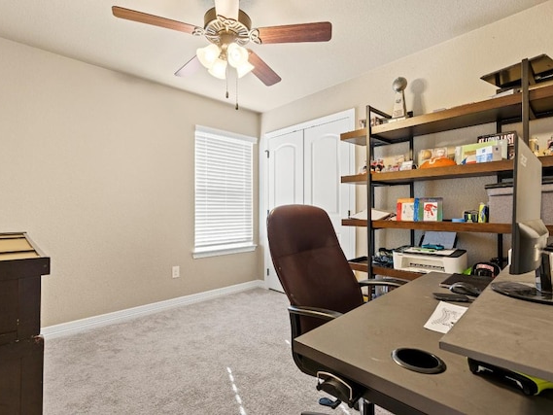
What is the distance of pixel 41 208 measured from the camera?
2.48 metres

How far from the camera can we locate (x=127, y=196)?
3.00m

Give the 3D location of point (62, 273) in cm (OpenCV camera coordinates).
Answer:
(-194, 60, 256)

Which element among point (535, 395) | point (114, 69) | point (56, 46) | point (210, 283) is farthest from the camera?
point (210, 283)

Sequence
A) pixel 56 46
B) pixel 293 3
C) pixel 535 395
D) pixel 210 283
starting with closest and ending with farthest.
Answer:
pixel 535 395, pixel 293 3, pixel 56 46, pixel 210 283

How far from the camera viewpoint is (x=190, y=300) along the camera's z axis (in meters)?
3.43

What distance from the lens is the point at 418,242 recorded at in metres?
2.64

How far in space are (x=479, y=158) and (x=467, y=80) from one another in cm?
83

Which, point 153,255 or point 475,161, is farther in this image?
point 153,255

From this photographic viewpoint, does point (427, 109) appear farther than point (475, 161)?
Yes

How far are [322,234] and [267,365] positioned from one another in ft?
3.80

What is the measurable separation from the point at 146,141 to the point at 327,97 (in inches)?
83.0

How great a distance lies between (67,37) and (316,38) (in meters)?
2.04

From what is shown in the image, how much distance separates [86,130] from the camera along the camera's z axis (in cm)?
273

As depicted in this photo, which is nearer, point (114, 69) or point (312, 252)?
point (312, 252)

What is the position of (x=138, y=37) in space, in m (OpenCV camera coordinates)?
(-1.12, -1.38, 2.32)

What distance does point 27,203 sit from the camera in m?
2.41

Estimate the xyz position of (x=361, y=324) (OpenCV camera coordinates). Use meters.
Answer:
(0.27, 0.37, 0.93)

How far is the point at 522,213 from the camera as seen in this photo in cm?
79

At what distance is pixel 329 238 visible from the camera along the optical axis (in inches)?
62.9

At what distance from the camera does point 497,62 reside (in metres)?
2.28

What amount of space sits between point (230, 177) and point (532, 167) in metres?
3.35

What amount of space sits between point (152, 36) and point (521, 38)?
2.78m
